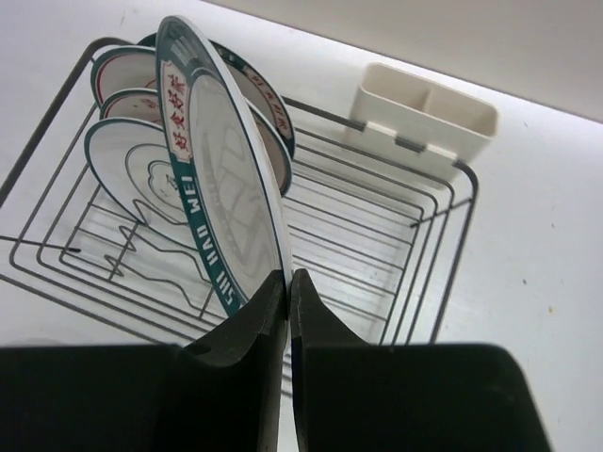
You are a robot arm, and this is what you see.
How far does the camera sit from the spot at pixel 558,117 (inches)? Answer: Around 20 in.
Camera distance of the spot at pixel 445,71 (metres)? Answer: Around 0.50 m.
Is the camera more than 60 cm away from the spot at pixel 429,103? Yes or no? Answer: No.
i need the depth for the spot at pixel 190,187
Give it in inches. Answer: Around 9 in.
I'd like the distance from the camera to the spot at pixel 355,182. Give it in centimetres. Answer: Around 46 cm.
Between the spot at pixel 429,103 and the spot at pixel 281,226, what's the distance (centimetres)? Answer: Around 28 cm.
